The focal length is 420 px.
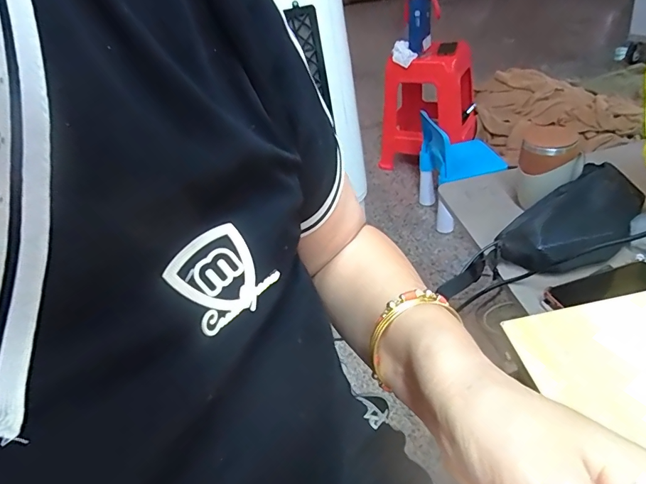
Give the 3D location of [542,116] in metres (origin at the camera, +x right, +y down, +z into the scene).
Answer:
(0.954, -0.545, 1.741)

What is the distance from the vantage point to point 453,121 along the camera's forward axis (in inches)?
66.91

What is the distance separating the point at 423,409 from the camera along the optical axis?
0.206 m

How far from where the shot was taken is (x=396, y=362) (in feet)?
0.766

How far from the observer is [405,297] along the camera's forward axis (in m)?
0.249

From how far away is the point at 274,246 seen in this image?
0.192 meters

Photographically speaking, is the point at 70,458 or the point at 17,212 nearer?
the point at 17,212

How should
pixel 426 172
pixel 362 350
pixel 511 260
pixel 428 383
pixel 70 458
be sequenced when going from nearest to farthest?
pixel 70 458, pixel 428 383, pixel 362 350, pixel 511 260, pixel 426 172

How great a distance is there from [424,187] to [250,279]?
1.596 metres

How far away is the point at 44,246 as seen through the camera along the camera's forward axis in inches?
5.63

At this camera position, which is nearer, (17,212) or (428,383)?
(17,212)

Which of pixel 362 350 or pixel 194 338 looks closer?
pixel 194 338

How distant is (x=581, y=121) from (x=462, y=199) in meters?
1.166

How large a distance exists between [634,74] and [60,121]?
2772mm

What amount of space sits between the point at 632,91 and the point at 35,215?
2.774 metres

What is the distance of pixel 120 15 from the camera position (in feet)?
0.508

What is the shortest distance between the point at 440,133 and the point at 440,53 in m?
0.513

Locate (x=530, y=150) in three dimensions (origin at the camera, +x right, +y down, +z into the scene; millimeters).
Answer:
(348, -153, 674)

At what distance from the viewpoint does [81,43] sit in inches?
5.82

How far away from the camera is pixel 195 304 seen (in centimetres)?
17.2

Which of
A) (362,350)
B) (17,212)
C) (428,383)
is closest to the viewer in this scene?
(17,212)

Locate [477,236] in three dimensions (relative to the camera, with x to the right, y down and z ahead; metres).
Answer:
(0.283, -0.010, 0.743)
